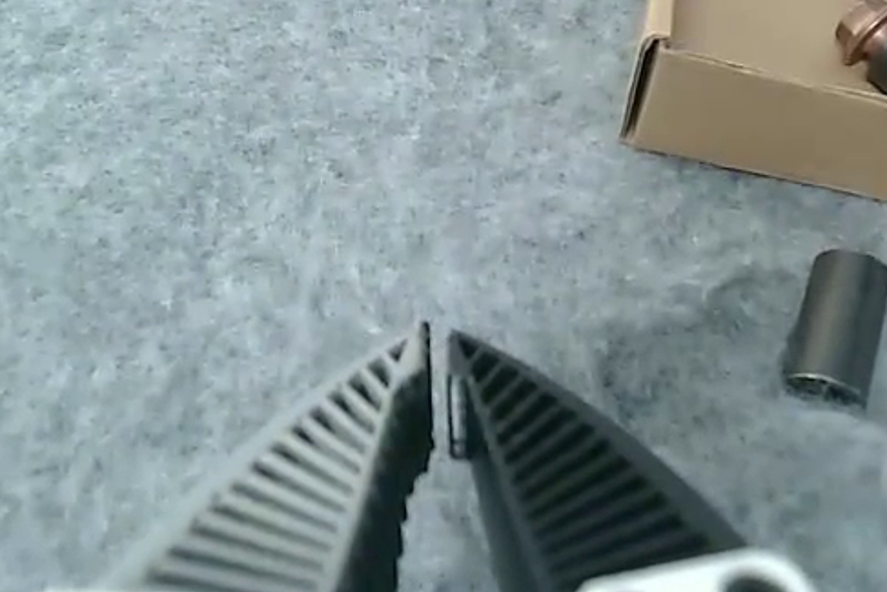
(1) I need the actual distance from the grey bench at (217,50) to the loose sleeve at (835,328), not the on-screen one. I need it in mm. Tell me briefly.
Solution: The grey bench at (217,50) and the loose sleeve at (835,328) are 171 millimeters apart.
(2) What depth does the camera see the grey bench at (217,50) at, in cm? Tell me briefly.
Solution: The grey bench at (217,50) appears at a camera distance of 22.5 centimeters.
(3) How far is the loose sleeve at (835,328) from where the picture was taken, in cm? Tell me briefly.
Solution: The distance from the camera to the loose sleeve at (835,328) is 17.5 centimeters.
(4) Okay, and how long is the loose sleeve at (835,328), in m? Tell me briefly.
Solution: At full length, the loose sleeve at (835,328) measures close to 0.033 meters.
